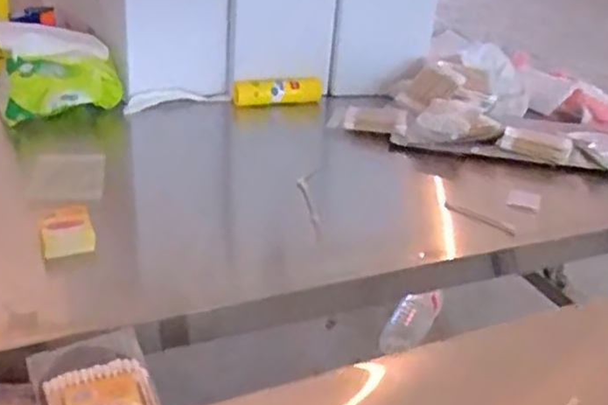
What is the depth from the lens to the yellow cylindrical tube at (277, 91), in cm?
87.7
